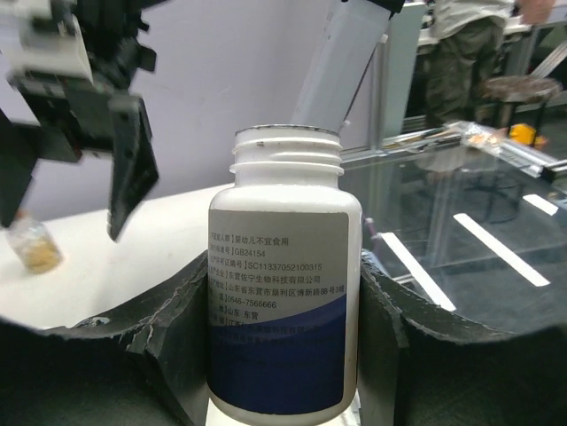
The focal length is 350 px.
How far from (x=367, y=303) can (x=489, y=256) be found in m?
0.47

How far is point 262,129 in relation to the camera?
0.10m

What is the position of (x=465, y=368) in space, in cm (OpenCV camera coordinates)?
(2.6, 2.1, 4.8)

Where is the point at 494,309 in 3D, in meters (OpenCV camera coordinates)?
(0.252, 0.110, 0.410)

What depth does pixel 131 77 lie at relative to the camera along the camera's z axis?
1.142 ft

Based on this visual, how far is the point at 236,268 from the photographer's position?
98mm

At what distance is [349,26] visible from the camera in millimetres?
347

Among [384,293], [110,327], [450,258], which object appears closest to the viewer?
[110,327]

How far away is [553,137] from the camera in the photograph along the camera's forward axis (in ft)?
8.02

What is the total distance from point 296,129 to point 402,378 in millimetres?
69

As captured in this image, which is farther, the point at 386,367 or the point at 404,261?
the point at 404,261

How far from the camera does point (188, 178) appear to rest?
76.2 centimetres

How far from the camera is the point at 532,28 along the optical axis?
1927 mm

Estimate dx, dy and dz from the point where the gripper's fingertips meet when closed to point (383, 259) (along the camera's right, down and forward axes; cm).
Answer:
(14.3, 4.4, 35.1)

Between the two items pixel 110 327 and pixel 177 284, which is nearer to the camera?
pixel 110 327

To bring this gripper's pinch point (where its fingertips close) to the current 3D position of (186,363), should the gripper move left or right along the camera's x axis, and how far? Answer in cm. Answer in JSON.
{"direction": "left", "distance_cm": 2.7}

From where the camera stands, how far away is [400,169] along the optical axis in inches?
28.49

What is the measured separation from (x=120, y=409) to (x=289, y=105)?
0.73m

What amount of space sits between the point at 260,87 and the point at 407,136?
383 millimetres

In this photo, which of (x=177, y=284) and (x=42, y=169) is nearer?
(x=177, y=284)

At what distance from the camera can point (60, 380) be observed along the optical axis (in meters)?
0.05

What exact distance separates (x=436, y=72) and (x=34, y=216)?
61.10 inches

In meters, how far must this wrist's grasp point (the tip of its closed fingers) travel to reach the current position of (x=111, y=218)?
0.22

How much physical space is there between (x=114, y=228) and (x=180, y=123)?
44.7cm

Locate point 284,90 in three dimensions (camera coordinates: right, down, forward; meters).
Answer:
(0.002, -0.262, 0.720)

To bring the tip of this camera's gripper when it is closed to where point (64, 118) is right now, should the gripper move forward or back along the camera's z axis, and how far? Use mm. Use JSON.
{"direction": "forward", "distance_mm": 156}

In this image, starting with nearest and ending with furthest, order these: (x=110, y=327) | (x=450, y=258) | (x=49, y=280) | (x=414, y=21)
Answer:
(x=110, y=327)
(x=450, y=258)
(x=49, y=280)
(x=414, y=21)
